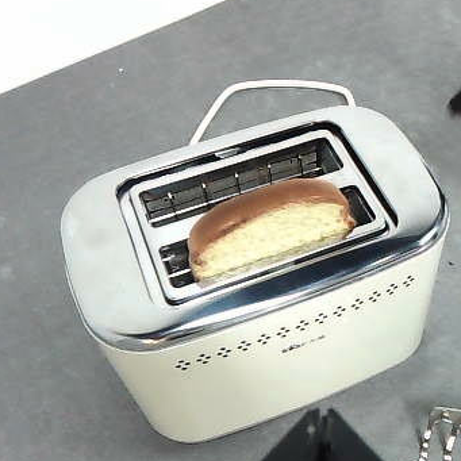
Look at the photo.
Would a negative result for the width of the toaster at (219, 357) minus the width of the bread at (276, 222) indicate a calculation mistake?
Yes.
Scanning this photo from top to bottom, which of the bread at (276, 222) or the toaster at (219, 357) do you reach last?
The toaster.
